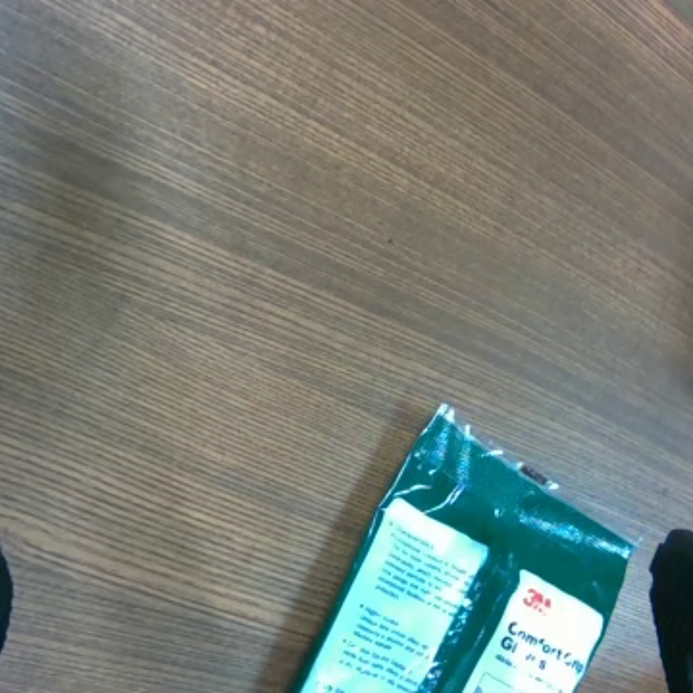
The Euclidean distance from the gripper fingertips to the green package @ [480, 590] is 205mm.
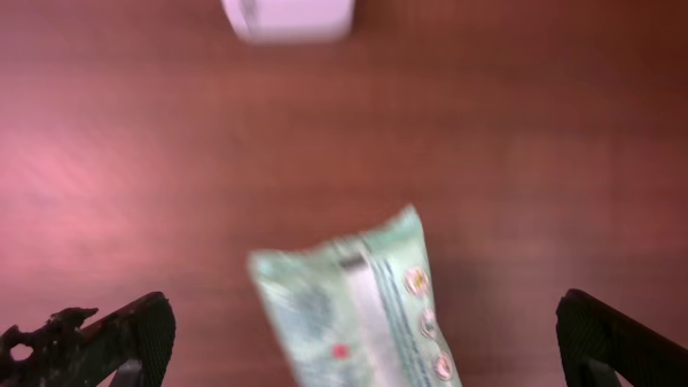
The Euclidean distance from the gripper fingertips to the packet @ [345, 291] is 74mm.
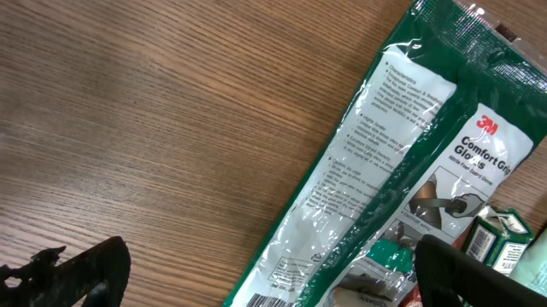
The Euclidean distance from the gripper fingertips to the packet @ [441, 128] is 148mm.
